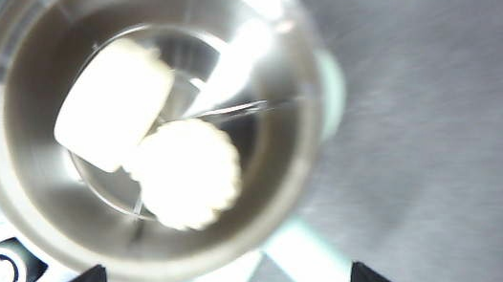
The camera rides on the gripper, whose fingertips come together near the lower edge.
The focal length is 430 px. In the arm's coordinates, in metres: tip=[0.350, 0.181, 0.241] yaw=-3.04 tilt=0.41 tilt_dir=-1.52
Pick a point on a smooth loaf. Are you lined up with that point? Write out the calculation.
Smooth loaf: pixel (113, 104)
Going straight down, the gripper lands at: (226, 246)
Offset right in the image ≈ -0.051 m
Offset up in the image ≈ 0.062 m
Image right, in the arm's axes = (cos(yaw), sin(yaw)) = (cos(-3.04), sin(-3.04)) = (-0.995, -0.101)
Image up, in the arm's axes = (-sin(yaw), cos(yaw)) = (0.101, -0.995)
Move = offset right × image right + offset up × image up = -0.051 × (-0.995, -0.101) + 0.062 × (0.101, -0.995) = (0.057, -0.057) m
Target = tip + move = (0.350, 0.181) + (0.057, -0.057) = (0.407, 0.124) m
Length of the move = √(0.057² + (-0.057)²) = 0.081 m
Lined up (within 0.02 m)? 0.081 ≥ 0.02, so no
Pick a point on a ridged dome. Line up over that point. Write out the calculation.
Ridged dome: pixel (187, 174)
Going straight down, the gripper lands at: (226, 246)
Offset right in the image ≈ -0.018 m
Offset up in the image ≈ 0.032 m
Image right, in the arm's axes = (cos(yaw), sin(yaw)) = (cos(-3.04), sin(-3.04)) = (-0.995, -0.101)
Image up, in the arm's axes = (-sin(yaw), cos(yaw)) = (0.101, -0.995)
Move = offset right × image right + offset up × image up = -0.018 × (-0.995, -0.101) + 0.032 × (0.101, -0.995) = (0.021, -0.030) m
Target = tip + move = (0.350, 0.181) + (0.021, -0.030) = (0.371, 0.151) m
Length of the move = √(0.021² + (-0.030)²) = 0.037 m
Lined up before the move (within 0.02 m)? 0.037 ≥ 0.02, so no
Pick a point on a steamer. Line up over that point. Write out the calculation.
Steamer: pixel (20, 184)
Going straight down, the gripper lands at: (226, 246)
Offset right in the image ≈ -0.091 m
Offset up in the image ≈ 0.026 m
Image right, in the arm's axes = (cos(yaw), sin(yaw)) = (cos(-3.04), sin(-3.04)) = (-0.995, -0.101)
Image up, in the arm's axes = (-sin(yaw), cos(yaw)) = (0.101, -0.995)
Move = offset right × image right + offset up × image up = -0.091 × (-0.995, -0.101) + 0.026 × (0.101, -0.995) = (0.093, -0.017) m
Target = tip + move = (0.350, 0.181) + (0.093, -0.017) = (0.443, 0.164) m
Length of the move = √(0.093² + (-0.017)²) = 0.095 m
Lined up before the move (within 0.02 m)? 0.095 ≥ 0.02, so no
